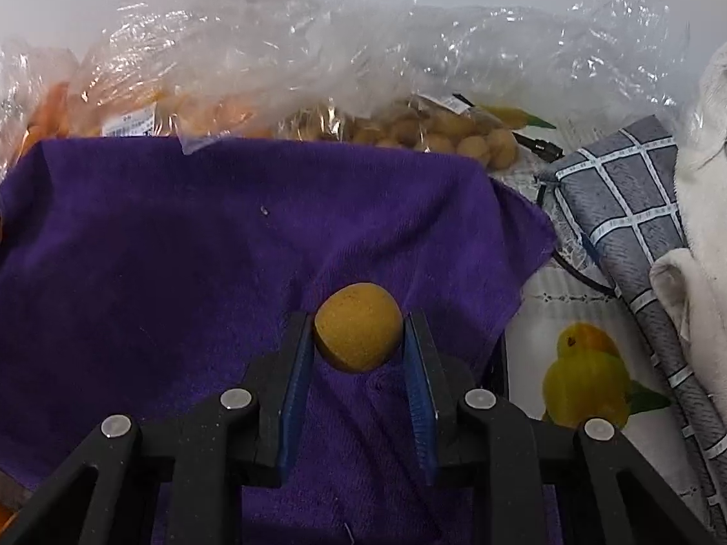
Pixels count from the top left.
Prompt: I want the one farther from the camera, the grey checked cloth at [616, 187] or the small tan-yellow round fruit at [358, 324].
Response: The grey checked cloth.

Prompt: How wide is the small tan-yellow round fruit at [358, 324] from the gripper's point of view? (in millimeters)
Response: 27 mm.

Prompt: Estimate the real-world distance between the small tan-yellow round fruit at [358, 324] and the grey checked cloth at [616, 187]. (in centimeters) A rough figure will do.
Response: 17 cm.

